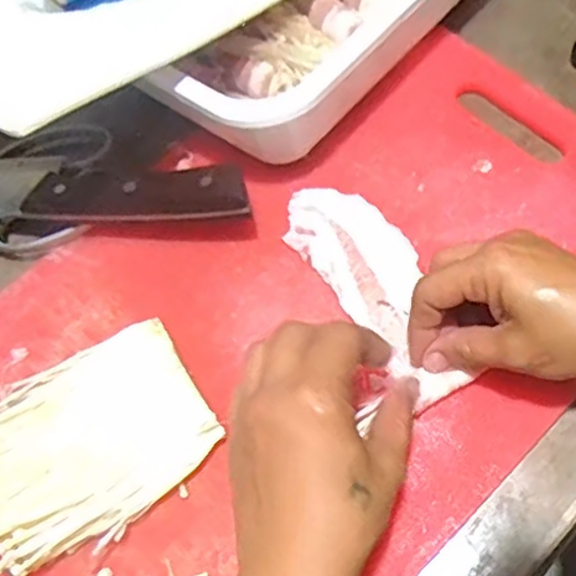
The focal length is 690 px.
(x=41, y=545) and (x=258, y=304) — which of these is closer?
(x=41, y=545)

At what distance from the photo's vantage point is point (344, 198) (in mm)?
406

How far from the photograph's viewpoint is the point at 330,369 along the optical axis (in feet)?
0.886

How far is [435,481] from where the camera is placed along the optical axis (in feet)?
1.070

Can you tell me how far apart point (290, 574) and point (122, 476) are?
0.407 ft

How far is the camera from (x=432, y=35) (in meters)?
0.454

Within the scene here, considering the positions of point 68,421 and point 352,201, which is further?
point 352,201

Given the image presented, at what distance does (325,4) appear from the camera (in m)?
0.426

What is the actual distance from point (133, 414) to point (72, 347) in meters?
0.066

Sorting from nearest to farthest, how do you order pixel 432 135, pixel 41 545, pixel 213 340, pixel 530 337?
pixel 530 337 → pixel 41 545 → pixel 213 340 → pixel 432 135

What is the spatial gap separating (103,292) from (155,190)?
2.58 inches

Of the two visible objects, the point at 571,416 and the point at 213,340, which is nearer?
the point at 571,416

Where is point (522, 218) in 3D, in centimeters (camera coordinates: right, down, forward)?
(13.5, -3.9, 39.0)

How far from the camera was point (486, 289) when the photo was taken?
0.988 feet

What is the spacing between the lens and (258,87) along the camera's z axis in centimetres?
40.8

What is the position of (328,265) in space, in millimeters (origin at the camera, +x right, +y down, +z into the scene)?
(24, -11, 388)

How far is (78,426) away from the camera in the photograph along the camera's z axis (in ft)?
1.150

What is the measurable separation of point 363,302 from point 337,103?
11.9cm

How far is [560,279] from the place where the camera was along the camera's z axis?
0.292 m

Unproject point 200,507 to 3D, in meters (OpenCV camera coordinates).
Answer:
(-0.043, 0.110, 0.341)

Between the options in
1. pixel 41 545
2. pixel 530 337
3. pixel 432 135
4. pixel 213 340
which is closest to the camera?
pixel 530 337

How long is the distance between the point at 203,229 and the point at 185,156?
0.053 metres

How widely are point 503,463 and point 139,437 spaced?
0.181 metres
